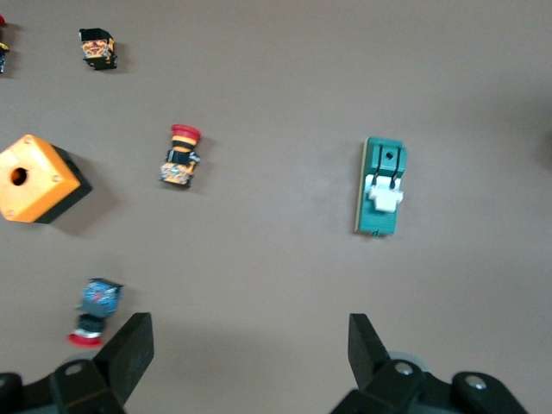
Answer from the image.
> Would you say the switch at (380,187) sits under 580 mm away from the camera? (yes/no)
yes
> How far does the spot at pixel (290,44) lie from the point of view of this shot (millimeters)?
460 mm
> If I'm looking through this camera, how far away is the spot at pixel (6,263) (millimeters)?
433 mm
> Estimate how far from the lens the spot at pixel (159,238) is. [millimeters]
434 mm
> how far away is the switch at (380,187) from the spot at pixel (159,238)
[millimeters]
285 mm
